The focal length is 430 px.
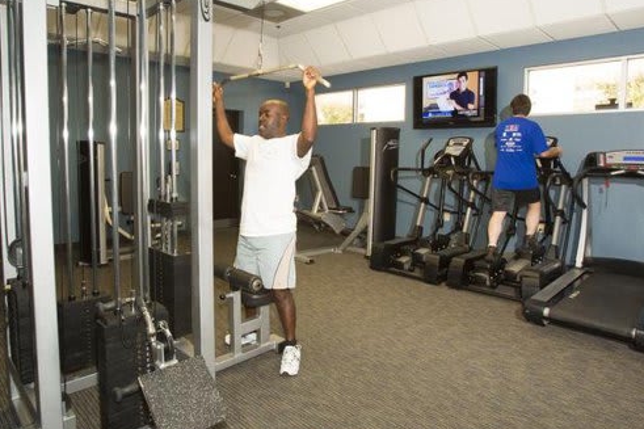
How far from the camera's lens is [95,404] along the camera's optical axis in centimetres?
230

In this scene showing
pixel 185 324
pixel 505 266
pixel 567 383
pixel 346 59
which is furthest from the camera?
pixel 346 59

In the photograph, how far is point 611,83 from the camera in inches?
188

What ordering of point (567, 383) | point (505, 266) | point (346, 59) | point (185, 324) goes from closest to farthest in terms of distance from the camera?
1. point (185, 324)
2. point (567, 383)
3. point (505, 266)
4. point (346, 59)

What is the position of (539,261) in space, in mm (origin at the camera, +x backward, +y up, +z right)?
(-4448, -457, 2149)

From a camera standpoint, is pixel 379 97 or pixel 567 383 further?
pixel 379 97

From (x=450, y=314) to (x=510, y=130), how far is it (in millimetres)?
1901

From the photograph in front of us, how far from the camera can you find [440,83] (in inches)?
229

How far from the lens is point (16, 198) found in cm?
200

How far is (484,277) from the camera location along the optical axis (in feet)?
14.4

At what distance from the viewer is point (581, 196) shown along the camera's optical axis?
4.80m

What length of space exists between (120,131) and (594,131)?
580 cm

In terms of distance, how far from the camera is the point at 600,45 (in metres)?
4.66

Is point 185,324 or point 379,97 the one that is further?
point 379,97

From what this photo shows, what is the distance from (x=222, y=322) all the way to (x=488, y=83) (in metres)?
4.22

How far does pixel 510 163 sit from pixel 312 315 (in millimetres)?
2480

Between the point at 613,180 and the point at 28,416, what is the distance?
5.39 meters

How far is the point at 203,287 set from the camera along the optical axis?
200 cm

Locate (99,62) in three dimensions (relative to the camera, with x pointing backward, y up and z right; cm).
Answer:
(-575, 212, -311)

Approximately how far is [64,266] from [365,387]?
3.85 meters

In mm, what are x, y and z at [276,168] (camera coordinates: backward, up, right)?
(-2490, 271, -272)

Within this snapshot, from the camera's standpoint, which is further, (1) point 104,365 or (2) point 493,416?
(2) point 493,416

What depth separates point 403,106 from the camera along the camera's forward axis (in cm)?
651
